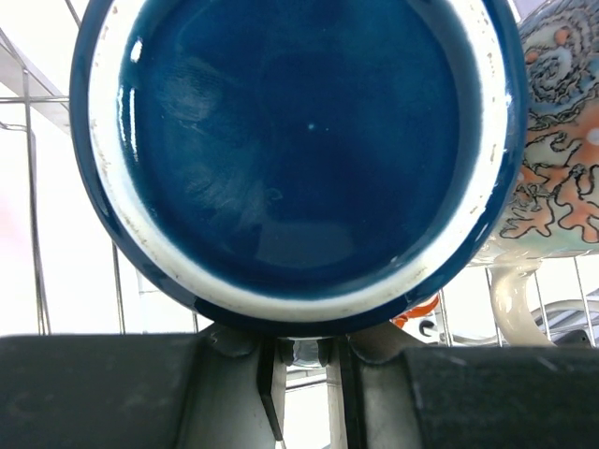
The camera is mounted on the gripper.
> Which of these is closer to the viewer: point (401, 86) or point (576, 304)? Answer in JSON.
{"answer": "point (401, 86)"}
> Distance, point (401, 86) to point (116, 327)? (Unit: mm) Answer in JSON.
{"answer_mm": 479}
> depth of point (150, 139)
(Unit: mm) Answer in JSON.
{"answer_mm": 74}
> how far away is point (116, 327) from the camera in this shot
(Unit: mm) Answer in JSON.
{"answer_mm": 449}
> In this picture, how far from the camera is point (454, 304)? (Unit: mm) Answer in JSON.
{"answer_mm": 545}
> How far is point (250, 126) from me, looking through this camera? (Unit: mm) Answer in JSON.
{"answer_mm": 77}
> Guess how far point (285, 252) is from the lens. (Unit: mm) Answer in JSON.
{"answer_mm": 76}
